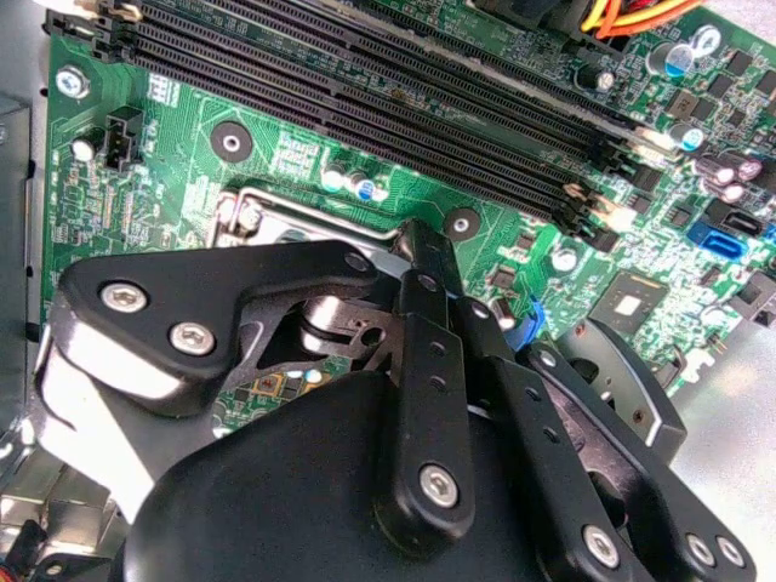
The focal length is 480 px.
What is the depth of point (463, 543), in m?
0.067
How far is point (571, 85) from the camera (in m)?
0.135
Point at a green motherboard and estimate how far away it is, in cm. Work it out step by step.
Pixel: (158, 205)
Opposite edges: (48, 149), (694, 222)
Size in the image = sqrt((694 - 48)^2 + (222 - 149)^2) = 650 px
Real size: about 20.3 cm
Depth = focal length * real size / size in the image = 480 * 20.3 / 650 = 15.0 cm
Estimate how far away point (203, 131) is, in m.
0.138
